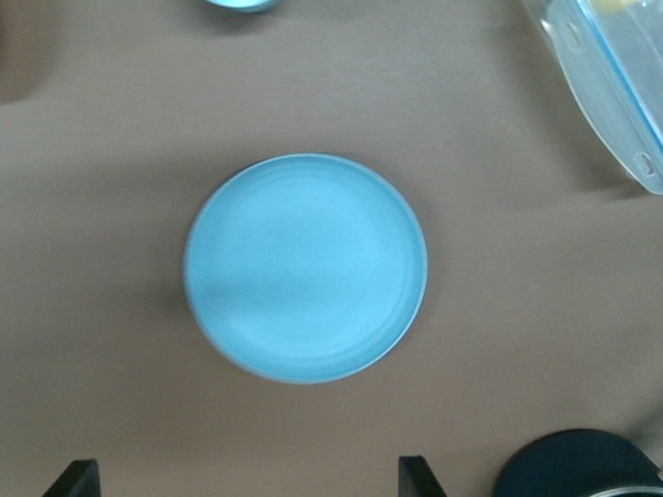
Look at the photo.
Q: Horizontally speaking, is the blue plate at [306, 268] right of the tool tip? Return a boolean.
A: true
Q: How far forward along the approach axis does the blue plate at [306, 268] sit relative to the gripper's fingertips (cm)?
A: Roughly 27.8 centimeters.
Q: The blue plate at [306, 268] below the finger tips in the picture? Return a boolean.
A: False.
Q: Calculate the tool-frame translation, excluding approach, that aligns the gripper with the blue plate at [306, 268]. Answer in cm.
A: Right 3.3 centimeters, up 3.7 centimeters.
